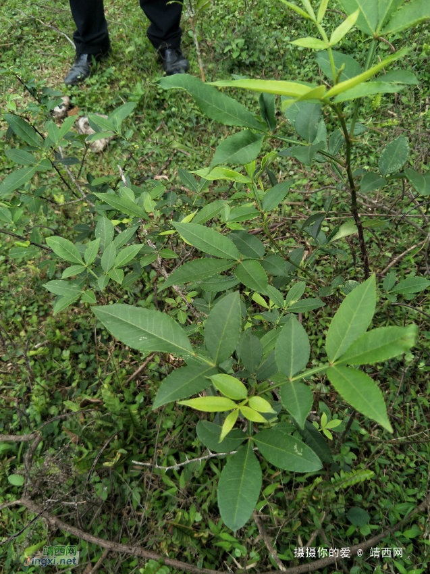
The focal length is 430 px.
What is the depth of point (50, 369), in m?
1.10
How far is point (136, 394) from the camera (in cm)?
102.0
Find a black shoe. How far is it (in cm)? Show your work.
Location: (82, 68)
Endpoints: (65, 83), (109, 50)
Span in the image = √((109 - 65)² + (83 - 50)²) = 55 px
True span ≈ 22.2 cm
Distance = focal length × true span / span in the image = 430 × 22.2 / 55 = 173.6 cm
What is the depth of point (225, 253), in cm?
51.4
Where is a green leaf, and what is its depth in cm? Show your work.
Location: (267, 86)
Endpoints: (212, 82), (312, 89)
Span in the image = √((312 - 212)² + (89 - 82)²) = 100 px
True span ≈ 7.8 cm
Distance = focal length × true span / span in the image = 430 × 7.8 / 100 = 33.5 cm
